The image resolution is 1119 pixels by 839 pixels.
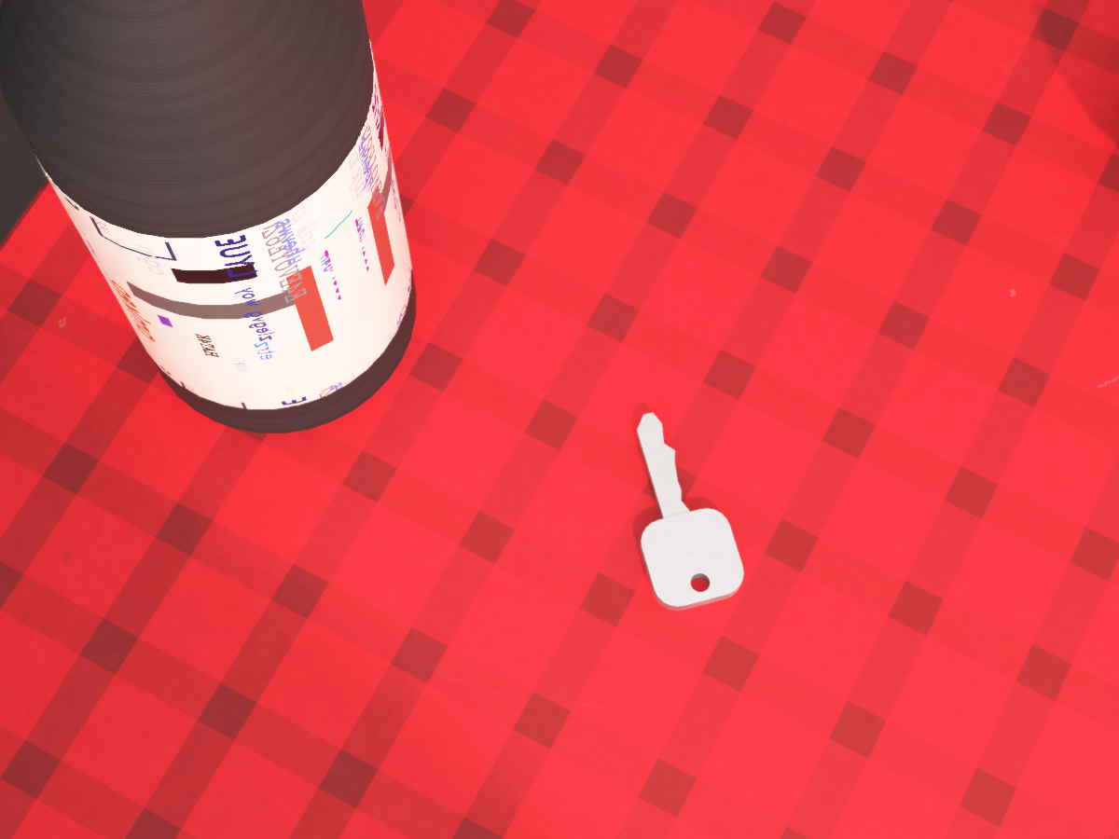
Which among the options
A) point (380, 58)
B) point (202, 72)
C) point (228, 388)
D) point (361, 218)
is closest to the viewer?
point (202, 72)

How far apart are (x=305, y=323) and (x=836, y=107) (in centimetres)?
14.5

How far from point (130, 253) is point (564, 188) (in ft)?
0.41

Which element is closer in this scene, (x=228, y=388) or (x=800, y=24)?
(x=228, y=388)

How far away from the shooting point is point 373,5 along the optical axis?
416 millimetres

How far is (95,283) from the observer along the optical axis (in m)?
0.39

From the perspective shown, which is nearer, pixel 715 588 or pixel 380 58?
pixel 715 588

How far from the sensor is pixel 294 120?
276mm

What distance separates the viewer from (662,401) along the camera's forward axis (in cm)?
38.1

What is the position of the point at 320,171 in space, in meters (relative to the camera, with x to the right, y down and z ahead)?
(-0.039, -0.041, 0.290)

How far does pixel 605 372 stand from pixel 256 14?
14.0 centimetres

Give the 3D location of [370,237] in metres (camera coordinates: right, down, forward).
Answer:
(-0.035, -0.034, 0.326)

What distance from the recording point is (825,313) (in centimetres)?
38.8

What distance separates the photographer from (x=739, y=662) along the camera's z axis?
36.1 cm

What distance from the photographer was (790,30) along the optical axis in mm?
414

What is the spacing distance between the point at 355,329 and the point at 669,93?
10.6 cm

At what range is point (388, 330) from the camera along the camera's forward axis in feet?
1.20

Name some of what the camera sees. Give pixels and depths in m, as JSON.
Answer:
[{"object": "key", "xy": [683, 535], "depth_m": 0.367}]
